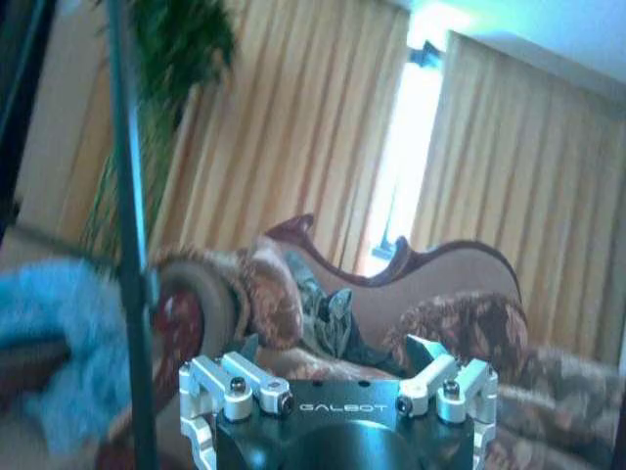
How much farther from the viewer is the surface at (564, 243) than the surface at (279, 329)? 5.3 feet.
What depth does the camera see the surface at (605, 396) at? 4.0 feet.
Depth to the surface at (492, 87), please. 8.6 feet.
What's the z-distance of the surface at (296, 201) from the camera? 8.1 feet.
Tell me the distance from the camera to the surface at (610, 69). 7.8 feet.
